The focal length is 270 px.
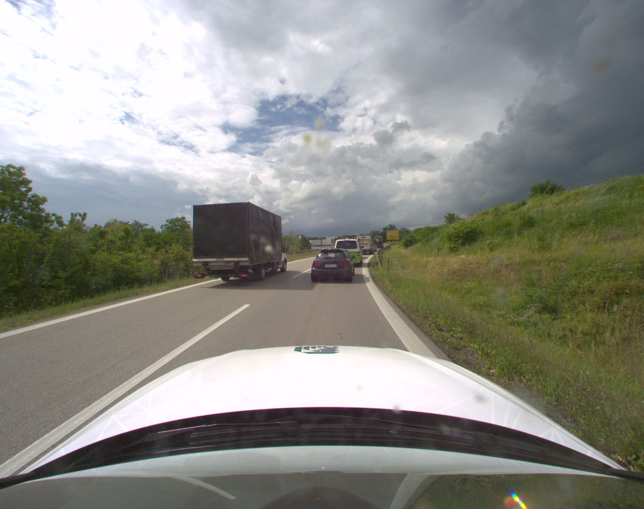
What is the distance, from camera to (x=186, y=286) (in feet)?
34.8

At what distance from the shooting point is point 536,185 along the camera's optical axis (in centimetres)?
4418

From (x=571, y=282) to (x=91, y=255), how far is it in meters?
20.2

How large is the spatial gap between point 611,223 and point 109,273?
2461 cm

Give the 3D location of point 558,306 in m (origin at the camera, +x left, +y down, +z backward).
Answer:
(-5.14, 1.10, -6.12)

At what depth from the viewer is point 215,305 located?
6999 mm

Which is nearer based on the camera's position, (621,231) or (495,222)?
(621,231)

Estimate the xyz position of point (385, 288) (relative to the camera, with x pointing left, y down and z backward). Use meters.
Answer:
(-2.20, 1.18, -9.70)

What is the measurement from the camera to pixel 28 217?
15311 millimetres

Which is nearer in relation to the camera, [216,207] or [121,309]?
[121,309]

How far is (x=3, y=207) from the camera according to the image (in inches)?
510

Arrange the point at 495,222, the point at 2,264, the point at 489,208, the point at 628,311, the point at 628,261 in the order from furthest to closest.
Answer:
1. the point at 489,208
2. the point at 495,222
3. the point at 2,264
4. the point at 628,261
5. the point at 628,311

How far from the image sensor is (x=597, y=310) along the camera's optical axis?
5711 millimetres

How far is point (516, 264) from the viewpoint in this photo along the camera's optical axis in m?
9.36

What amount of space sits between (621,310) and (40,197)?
25675 mm

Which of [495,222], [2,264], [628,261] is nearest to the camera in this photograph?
[628,261]

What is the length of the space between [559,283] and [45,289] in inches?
717

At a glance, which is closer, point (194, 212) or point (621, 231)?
point (194, 212)

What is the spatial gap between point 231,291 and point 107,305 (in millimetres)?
3419

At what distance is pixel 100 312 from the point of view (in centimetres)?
635

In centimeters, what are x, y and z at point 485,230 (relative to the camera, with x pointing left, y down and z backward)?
(-1337, -203, -2265)

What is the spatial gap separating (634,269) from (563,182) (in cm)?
4872

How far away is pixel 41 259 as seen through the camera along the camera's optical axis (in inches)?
512
